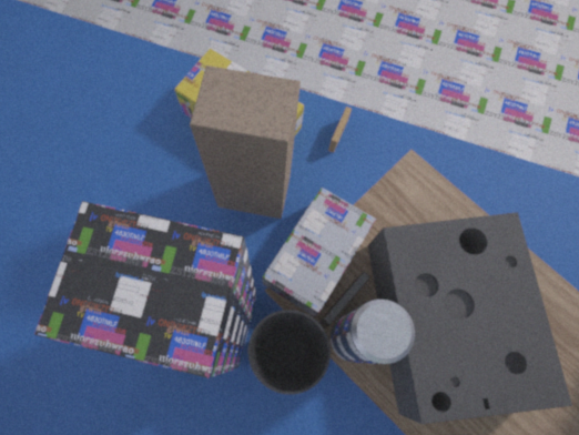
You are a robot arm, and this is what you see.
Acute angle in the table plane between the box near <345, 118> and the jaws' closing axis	66 deg
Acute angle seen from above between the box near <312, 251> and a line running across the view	58 deg
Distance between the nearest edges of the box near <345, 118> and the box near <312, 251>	6.9 cm
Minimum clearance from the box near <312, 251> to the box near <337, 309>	0.7 cm
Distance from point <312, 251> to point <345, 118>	18.1 cm
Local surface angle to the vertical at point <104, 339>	90 deg
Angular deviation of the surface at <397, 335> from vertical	90 deg
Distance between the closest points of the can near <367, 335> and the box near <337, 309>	0.5 cm
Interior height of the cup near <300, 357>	8.7 cm
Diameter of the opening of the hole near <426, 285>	2.4 cm
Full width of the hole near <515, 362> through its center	2.1 cm
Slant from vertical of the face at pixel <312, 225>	90 deg
